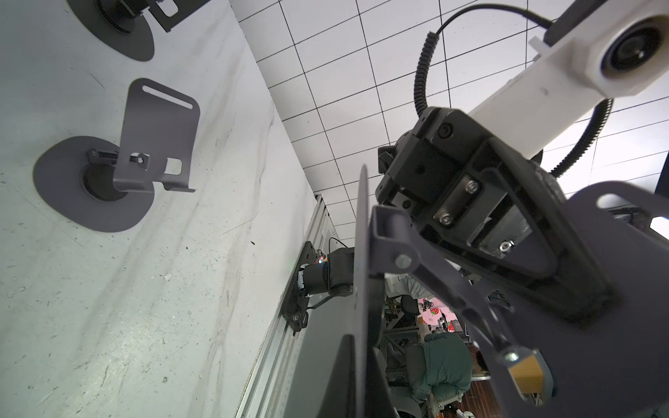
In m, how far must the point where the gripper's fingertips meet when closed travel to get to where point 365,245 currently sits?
0.047

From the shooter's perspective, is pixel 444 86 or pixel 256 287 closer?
pixel 256 287

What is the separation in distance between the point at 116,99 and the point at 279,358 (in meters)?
0.326

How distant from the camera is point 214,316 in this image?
1.009 ft

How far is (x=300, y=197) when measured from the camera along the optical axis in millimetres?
638

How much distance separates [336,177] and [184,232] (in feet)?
1.560

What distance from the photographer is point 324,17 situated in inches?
20.97

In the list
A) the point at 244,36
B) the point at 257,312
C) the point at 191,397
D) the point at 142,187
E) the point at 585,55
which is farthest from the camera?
the point at 244,36

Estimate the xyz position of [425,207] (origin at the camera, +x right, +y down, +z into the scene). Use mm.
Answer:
(48, -1, 143)

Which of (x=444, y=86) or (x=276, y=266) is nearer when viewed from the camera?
(x=276, y=266)

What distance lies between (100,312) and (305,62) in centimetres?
58.0

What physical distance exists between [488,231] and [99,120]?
1.151 feet

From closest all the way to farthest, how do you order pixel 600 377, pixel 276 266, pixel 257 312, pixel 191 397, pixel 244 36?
pixel 600 377
pixel 191 397
pixel 257 312
pixel 276 266
pixel 244 36

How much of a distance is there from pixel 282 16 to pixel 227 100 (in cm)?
26.8

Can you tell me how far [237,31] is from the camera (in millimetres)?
510

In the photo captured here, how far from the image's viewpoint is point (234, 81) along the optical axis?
0.459 m

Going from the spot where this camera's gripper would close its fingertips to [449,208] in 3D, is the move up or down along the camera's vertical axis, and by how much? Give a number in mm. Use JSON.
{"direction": "up", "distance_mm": 51}

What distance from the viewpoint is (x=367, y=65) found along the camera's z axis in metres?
0.569

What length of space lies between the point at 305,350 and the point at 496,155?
19.76 inches

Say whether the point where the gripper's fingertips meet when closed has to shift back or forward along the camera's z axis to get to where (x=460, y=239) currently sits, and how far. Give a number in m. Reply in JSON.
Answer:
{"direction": "forward", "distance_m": 0.026}

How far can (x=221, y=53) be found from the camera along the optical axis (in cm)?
44.3

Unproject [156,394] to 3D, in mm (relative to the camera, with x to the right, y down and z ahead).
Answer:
(-186, 168, 229)

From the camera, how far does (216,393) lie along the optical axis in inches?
11.32

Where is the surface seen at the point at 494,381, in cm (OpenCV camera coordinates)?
(5.2, 5.7, 8.3)

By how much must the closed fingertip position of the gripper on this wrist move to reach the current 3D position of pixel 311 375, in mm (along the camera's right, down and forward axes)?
(-73, 275, 398)

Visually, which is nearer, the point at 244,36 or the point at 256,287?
the point at 256,287

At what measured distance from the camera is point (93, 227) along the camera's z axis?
0.690ft
